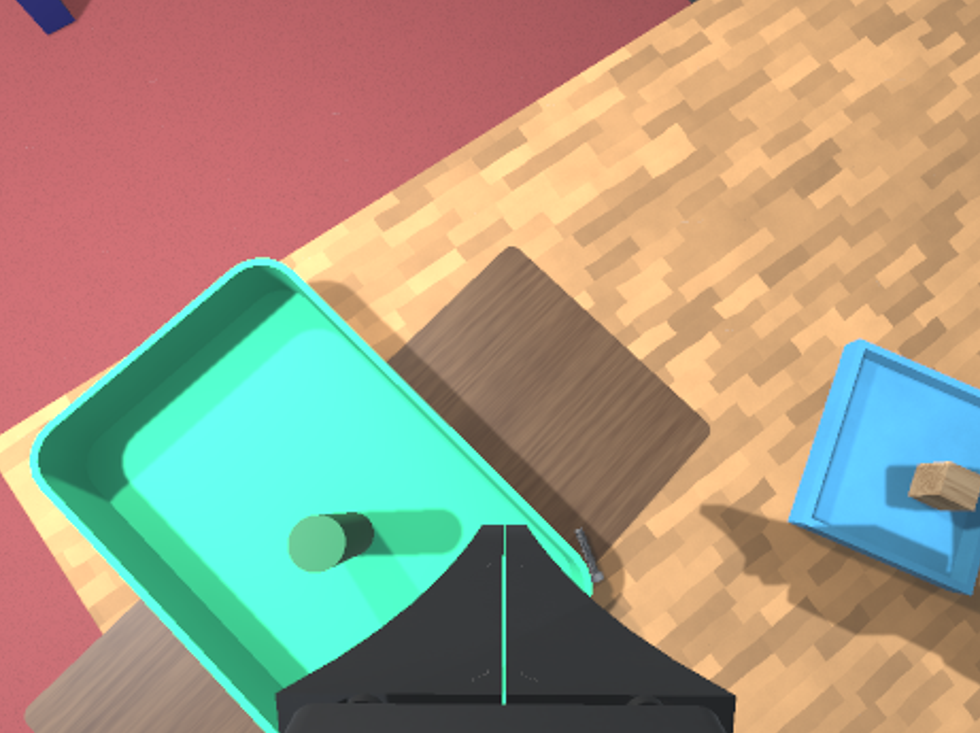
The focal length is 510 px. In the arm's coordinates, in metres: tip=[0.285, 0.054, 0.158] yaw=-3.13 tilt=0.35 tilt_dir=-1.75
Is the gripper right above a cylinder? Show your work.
Cylinder: at (328, 540)
Spot straight below the gripper: (484, 516)
Error right in the picture ≈ -0.083 m
Error up in the picture ≈ -0.011 m
Picture right, in the arm's axes = (cos(yaw), sin(yaw)) = (cos(-3.13), sin(-3.13)) = (-1.000, -0.012)
Picture up, in the arm's axes = (-sin(yaw), cos(yaw)) = (0.012, -1.000)
Move = error right × picture right + error up × picture up = -0.083 × (-1.000, -0.012) + (-0.011) × (0.012, -1.000) = (0.083, 0.012) m
Goal = tip + move = (0.285, 0.054) + (0.083, 0.012) = (0.368, 0.066) m
Distance to move = √(0.083² + 0.012²) = 0.084 m
Lined up (within 0.02 m)? 0.084 ≥ 0.02, so no
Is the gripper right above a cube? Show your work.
Cube: at (947, 485)
Spot straight below the gripper: (484, 516)
Error right in the picture ≈ 0.313 m
Error up in the picture ≈ 0.022 m
Picture right, in the arm's axes = (cos(yaw), sin(yaw)) = (cos(-3.13), sin(-3.13)) = (-1.000, -0.012)
Picture up, in the arm's axes = (-sin(yaw), cos(yaw)) = (0.012, -1.000)
Move = error right × picture right + error up × picture up = 0.313 × (-1.000, -0.012) + 0.022 × (0.012, -1.000) = (-0.313, -0.026) m
Goal = tip + move = (0.285, 0.054) + (-0.313, -0.026) = (-0.028, 0.028) m
Distance to move = √((-0.313)² + (-0.026)²) = 0.314 m
Lined up (within 0.02 m)? 0.314 ≥ 0.02, so no
